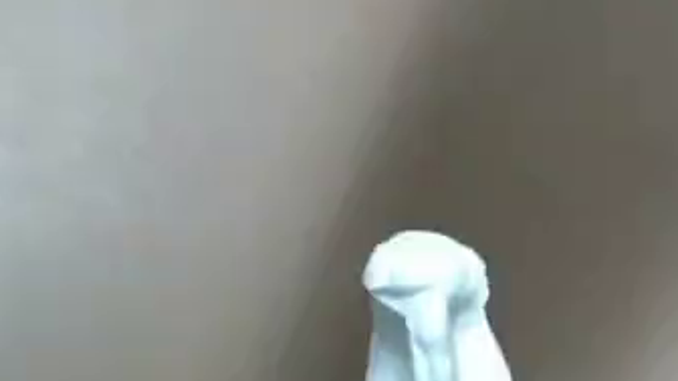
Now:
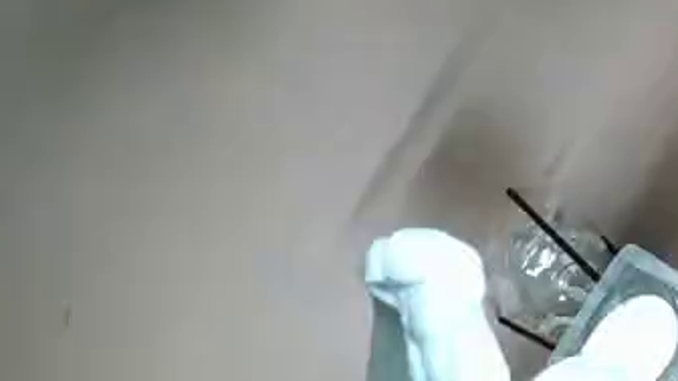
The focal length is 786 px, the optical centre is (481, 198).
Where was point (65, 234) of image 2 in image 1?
out of view
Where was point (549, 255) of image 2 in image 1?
out of view
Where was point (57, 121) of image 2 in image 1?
out of view
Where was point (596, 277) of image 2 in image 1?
out of view
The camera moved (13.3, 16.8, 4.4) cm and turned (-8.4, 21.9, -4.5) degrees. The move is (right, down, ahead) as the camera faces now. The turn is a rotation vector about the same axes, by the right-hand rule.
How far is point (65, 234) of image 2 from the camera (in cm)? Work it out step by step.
Same point in image 1: out of view, so can't triangulate
Estimated depth ≈ 43.5 cm
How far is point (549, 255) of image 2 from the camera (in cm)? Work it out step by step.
Same point in image 1: out of view, so can't triangulate
Estimated depth ≈ 56.9 cm
